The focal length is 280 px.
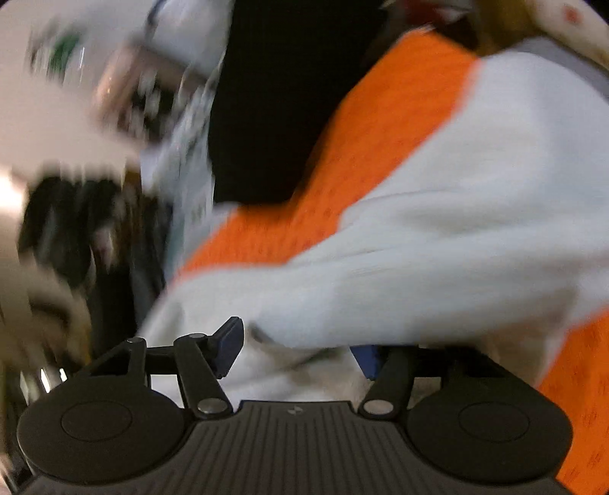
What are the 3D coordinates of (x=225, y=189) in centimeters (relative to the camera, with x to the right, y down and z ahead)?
(-7.9, -7.5, 29.8)

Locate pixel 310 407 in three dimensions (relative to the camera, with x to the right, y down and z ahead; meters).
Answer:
(0.003, 0.035, 0.061)

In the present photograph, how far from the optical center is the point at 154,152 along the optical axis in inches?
29.35

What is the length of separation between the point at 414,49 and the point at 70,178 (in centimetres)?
68.7

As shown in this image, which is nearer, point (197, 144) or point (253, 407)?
point (253, 407)

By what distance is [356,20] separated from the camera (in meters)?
0.21

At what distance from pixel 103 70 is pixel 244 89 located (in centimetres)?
66.2

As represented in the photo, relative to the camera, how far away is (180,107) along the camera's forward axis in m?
0.71

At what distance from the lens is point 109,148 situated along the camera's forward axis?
0.92 metres

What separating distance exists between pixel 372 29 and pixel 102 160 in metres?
1.17

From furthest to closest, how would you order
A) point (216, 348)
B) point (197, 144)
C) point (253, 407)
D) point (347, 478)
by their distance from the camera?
point (197, 144) → point (216, 348) → point (253, 407) → point (347, 478)

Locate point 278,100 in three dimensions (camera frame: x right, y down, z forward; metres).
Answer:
(-0.020, -0.156, 0.251)

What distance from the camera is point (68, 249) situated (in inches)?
16.71

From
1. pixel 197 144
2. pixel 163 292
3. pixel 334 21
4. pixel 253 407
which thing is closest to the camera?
pixel 253 407

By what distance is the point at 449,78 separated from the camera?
7.88 inches

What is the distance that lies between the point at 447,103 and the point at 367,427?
0.819 feet

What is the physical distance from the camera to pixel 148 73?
58.9cm

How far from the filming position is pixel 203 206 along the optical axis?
0.49 m

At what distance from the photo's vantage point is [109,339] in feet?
1.29

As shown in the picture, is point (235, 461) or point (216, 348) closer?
point (235, 461)

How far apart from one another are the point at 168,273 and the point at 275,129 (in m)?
0.39

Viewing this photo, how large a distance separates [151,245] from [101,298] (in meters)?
0.16
